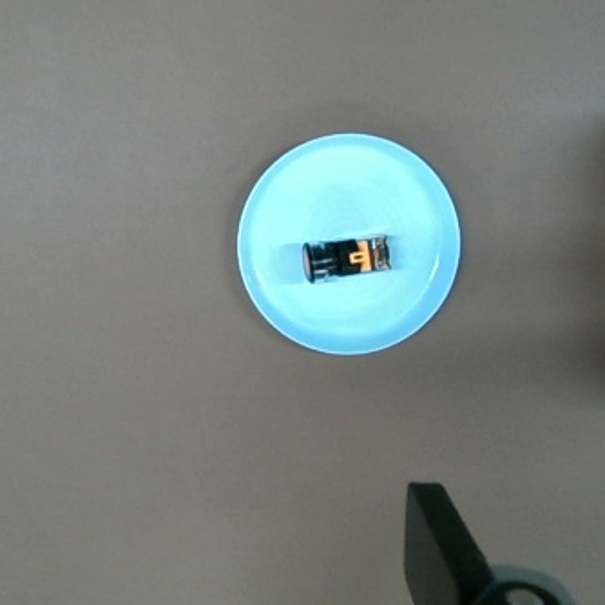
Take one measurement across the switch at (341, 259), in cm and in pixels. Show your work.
Physical size ~ 7.0 cm
Edge pixels: (304, 263), (389, 254)
Size in the image = sqrt((389 - 304)**2 + (263 - 254)**2) = 85 px
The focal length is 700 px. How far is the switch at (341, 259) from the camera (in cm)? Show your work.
Depth = focal length * physical size / size in the image = 700 * 7.0 / 85 = 57.6 cm
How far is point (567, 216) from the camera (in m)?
0.599
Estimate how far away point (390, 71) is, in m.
0.595
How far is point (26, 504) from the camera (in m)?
0.639
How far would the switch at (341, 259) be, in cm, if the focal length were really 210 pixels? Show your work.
Depth = focal length * physical size / size in the image = 210 * 7.0 / 85 = 17.3 cm
